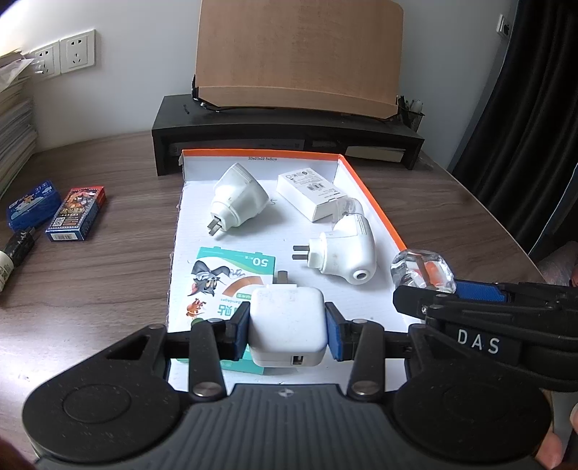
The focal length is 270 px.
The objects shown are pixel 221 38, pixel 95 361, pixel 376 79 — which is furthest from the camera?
pixel 376 79

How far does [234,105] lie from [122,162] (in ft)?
0.70

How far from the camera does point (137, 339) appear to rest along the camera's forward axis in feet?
0.27

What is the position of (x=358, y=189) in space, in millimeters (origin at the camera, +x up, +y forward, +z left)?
(76, 340, -91)

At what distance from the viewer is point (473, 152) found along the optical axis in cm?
73.7

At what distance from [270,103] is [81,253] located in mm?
351

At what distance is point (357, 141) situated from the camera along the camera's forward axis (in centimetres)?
46.2

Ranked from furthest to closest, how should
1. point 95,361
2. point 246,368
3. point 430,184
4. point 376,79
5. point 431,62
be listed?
point 431,62 → point 430,184 → point 376,79 → point 246,368 → point 95,361

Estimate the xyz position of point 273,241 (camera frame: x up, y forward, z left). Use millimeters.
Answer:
(7, 301, 17)

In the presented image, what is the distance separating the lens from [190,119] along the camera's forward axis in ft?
1.14

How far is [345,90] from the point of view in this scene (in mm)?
431

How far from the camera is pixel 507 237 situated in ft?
1.37

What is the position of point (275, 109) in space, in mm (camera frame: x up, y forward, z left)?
(230, 409, 23)

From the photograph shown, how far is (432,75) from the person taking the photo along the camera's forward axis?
57.8 centimetres

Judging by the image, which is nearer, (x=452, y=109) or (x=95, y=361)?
(x=95, y=361)

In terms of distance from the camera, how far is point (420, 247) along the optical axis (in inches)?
13.41

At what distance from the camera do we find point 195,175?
0.35 metres

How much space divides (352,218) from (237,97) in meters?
0.27

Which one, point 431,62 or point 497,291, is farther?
point 431,62

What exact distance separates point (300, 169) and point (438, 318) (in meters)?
0.31

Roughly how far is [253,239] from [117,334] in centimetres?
17.4

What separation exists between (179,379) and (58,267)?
0.653 feet

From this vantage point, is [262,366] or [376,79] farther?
[376,79]
